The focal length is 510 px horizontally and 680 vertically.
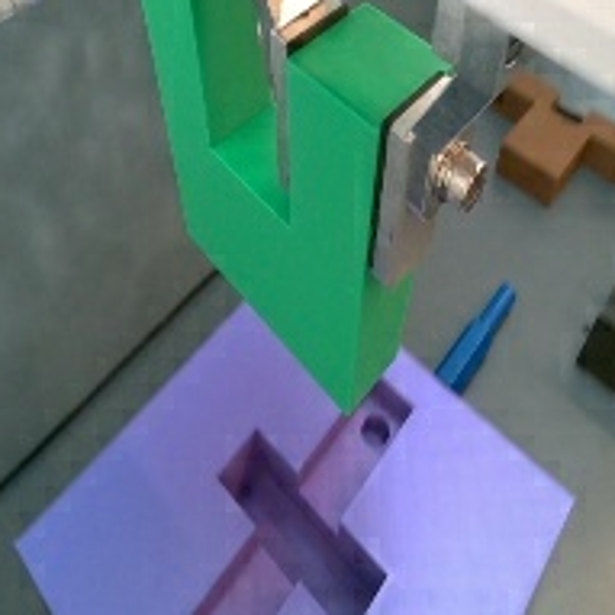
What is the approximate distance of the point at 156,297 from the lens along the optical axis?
0.421 meters

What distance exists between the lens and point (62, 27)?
1.270 ft

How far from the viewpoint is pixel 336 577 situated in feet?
1.022

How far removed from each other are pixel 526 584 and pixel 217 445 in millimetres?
186

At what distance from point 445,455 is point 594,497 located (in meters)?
0.125

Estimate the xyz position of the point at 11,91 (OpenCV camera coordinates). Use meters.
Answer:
(-0.216, -0.118, 0.369)

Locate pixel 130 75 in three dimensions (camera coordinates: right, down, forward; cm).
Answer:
(-14.4, -14.2, 41.4)

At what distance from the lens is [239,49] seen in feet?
0.557

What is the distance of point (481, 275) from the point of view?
44.5 centimetres

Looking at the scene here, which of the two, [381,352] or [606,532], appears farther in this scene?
[606,532]

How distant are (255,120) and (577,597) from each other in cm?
29.6

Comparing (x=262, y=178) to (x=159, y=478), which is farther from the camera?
(x=159, y=478)

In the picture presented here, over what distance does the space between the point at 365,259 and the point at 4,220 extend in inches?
12.83

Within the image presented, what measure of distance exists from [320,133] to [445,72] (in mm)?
33

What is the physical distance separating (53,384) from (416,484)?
0.884ft

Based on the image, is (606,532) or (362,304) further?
(606,532)

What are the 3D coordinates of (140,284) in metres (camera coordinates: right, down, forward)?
(-0.137, -0.014, 0.415)

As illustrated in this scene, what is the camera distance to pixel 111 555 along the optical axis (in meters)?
0.284

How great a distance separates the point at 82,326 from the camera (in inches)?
15.37

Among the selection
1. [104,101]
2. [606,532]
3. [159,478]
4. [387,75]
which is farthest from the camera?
[104,101]

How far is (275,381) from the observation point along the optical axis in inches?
13.21

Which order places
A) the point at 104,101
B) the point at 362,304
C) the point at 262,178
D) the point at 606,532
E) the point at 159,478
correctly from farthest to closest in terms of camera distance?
the point at 104,101, the point at 606,532, the point at 159,478, the point at 262,178, the point at 362,304

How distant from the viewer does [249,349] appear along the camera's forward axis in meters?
0.349
